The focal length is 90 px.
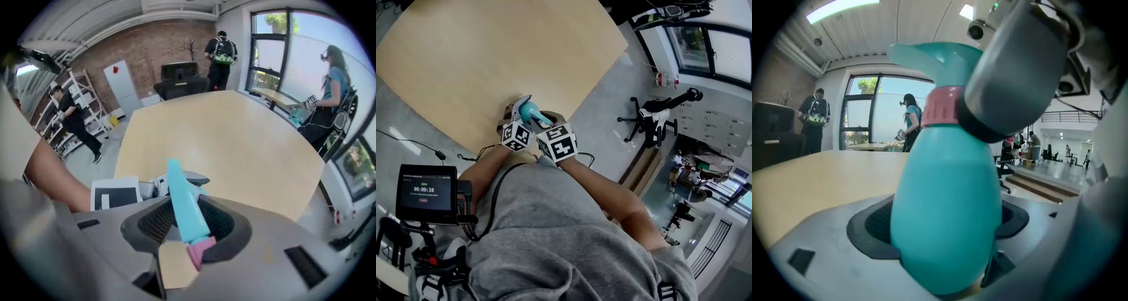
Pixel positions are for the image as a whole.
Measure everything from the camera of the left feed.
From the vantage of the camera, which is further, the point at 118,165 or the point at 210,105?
the point at 210,105

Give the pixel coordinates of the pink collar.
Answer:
[200, 249]

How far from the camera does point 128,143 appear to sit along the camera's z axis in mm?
419

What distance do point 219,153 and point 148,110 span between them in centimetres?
61.0

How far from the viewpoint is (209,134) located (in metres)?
0.376

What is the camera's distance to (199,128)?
1.339ft

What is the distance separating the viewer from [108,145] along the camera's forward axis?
1.611 m

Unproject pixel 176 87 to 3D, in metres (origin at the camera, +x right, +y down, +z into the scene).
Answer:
(-0.093, -0.516, 0.625)

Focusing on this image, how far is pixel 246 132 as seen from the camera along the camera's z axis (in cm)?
36.2

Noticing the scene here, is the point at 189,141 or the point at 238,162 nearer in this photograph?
the point at 238,162

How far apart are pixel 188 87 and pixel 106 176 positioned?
1711 mm

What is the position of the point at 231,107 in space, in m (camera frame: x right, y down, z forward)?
(0.275, -0.284, 0.507)

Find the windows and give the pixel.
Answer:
(269, 55)

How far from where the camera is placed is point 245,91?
5.743ft

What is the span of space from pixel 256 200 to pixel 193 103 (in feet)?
2.097

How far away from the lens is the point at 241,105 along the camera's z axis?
0.529 metres

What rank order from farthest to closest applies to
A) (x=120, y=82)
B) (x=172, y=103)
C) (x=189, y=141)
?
(x=120, y=82), (x=172, y=103), (x=189, y=141)

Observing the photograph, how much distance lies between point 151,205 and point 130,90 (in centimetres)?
239.4

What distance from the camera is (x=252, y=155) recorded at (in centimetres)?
28.7
